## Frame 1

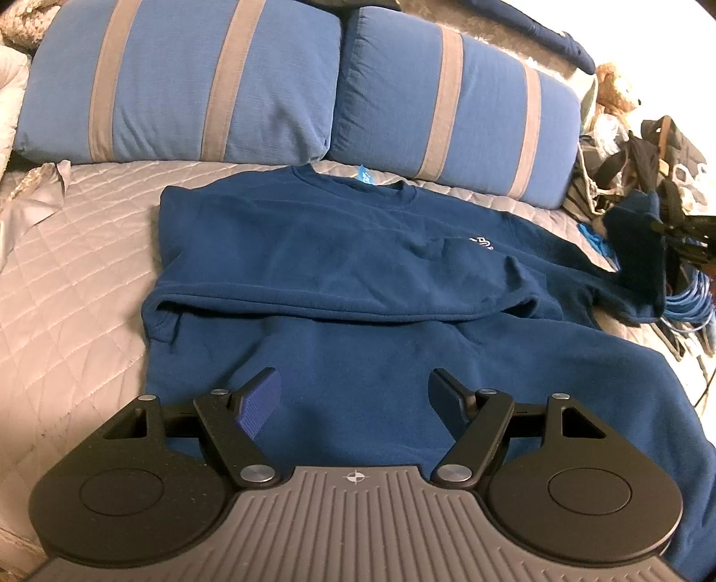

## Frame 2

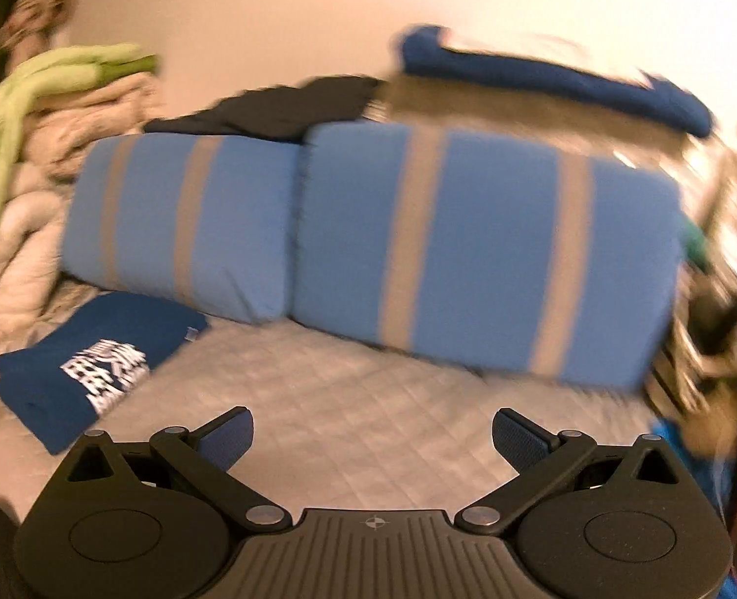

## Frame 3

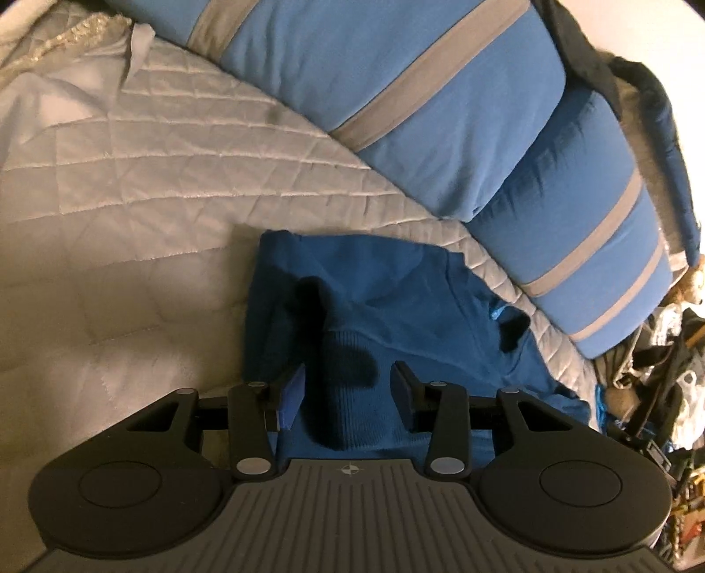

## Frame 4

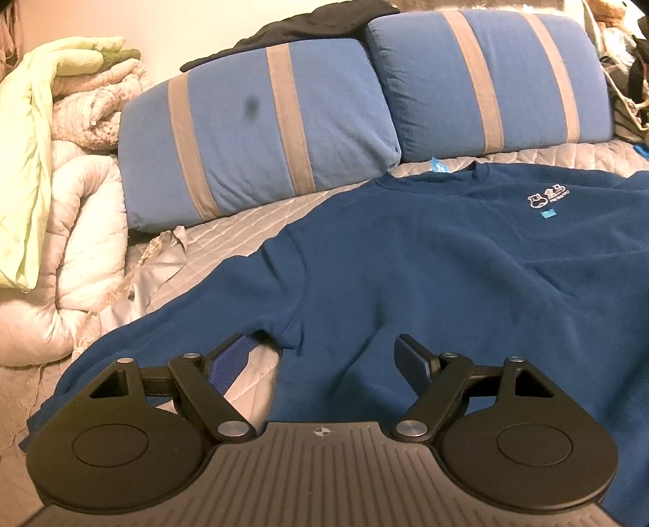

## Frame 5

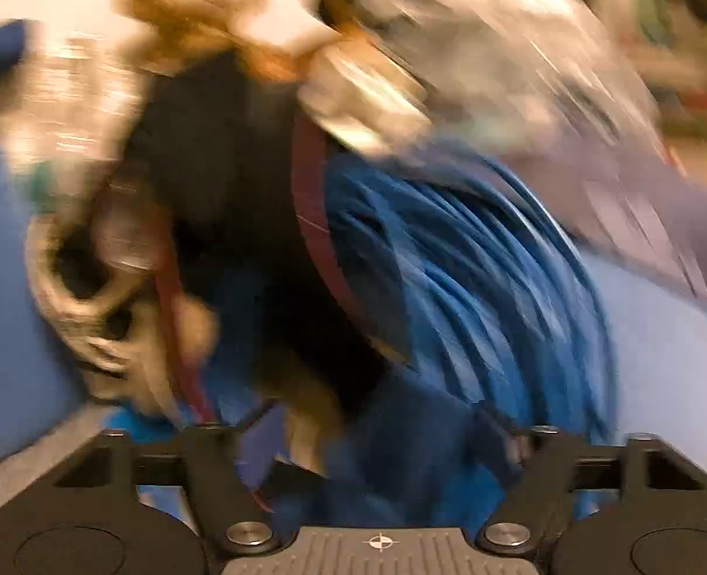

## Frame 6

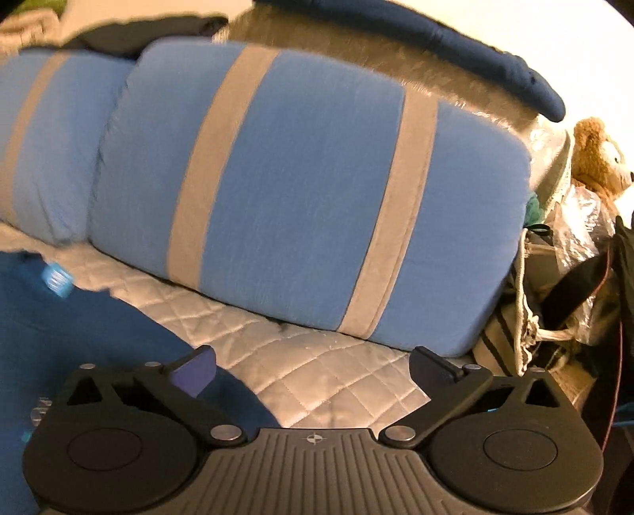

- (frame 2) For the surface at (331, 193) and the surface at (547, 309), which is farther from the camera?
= surface at (331, 193)
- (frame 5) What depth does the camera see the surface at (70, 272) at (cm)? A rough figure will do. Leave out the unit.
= 39
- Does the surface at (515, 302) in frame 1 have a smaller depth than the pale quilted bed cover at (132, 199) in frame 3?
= No.
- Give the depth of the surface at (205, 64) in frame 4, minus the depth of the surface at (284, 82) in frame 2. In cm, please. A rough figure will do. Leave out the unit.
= -29
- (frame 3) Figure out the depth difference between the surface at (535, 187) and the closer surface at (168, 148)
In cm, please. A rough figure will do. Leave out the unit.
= 18
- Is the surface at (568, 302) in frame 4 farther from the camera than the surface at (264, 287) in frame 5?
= No.
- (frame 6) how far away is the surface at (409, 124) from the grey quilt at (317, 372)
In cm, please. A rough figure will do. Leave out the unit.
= 29
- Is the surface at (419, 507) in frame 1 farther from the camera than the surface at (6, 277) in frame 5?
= No.
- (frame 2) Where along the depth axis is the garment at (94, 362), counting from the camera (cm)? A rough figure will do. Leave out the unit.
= 40
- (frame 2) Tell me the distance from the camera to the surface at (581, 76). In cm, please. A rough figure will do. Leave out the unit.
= 40
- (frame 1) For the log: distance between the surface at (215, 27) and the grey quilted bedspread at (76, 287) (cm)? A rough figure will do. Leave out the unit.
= 43
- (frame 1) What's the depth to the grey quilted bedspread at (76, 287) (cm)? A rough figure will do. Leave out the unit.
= 24
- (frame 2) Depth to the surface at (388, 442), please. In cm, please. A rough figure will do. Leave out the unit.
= 41
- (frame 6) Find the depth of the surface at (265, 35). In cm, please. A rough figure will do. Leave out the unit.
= 35
